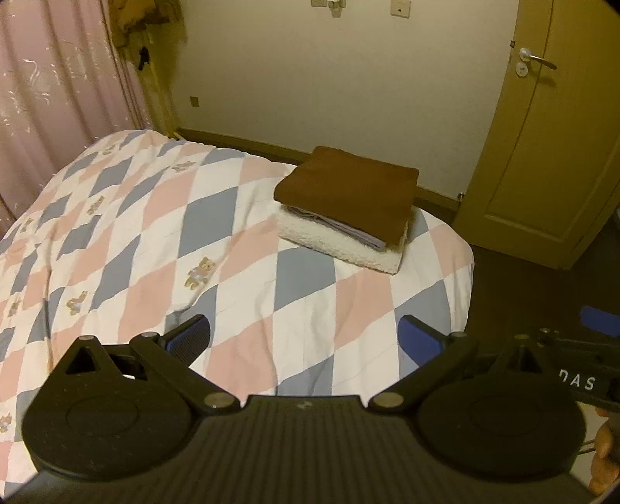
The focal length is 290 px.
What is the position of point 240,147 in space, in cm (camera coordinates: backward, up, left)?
(-203.1, 75.7, 50.0)

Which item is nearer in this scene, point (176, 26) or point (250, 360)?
point (250, 360)

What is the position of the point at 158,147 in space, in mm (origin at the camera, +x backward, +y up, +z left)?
(-945, 386, 568)

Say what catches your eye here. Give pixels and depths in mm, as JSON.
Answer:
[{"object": "brown garment", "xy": [349, 194], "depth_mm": 584}]

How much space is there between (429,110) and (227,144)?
1.48 m

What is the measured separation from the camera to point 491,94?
3.398 ft

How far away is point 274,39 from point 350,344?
159.0 cm

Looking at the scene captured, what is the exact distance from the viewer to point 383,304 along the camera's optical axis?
1.775 feet

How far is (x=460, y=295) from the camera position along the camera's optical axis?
0.56 metres

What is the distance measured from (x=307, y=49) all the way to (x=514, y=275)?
165.0 cm

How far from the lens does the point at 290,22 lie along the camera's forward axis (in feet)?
3.90

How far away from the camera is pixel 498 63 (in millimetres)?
902

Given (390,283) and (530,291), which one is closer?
(390,283)

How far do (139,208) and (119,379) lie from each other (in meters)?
0.76

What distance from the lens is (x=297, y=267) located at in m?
0.61

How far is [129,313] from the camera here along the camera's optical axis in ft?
1.81

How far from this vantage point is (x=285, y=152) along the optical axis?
6.272ft

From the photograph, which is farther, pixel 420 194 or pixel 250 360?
pixel 420 194
